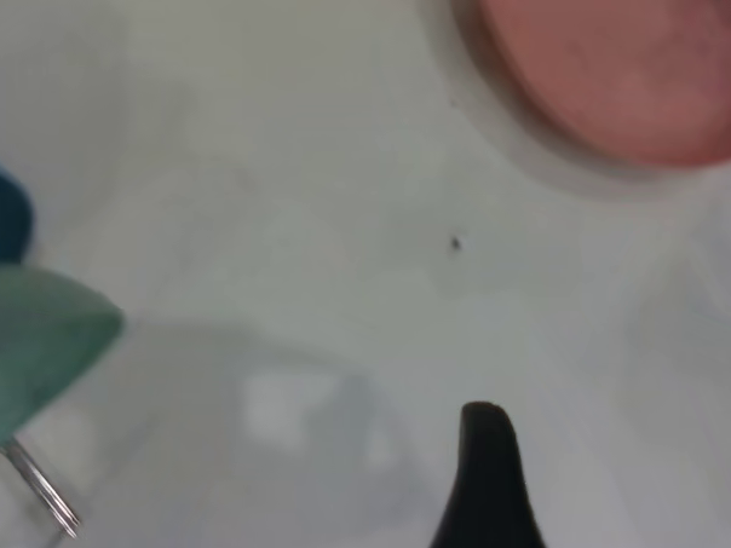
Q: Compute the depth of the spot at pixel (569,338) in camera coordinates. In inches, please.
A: Approx. 14.0 in
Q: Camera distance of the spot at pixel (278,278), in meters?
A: Approx. 0.317 m
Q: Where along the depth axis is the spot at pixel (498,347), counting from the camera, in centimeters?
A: Approx. 34.4 cm
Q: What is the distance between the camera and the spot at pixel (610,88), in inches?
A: Approx. 14.5 in
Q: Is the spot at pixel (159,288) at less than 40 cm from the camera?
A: Yes
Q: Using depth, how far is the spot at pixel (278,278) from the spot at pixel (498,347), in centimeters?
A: Approx. 10.8 cm
